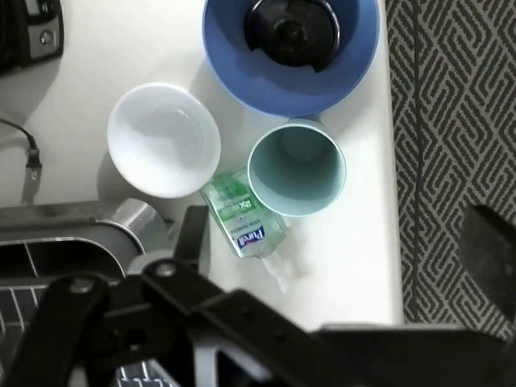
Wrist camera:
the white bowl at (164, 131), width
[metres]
0.14 metres
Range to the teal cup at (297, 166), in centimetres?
53 centimetres
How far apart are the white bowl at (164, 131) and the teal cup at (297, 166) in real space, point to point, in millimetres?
167 millimetres
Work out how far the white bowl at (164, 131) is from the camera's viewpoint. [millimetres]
567 millimetres
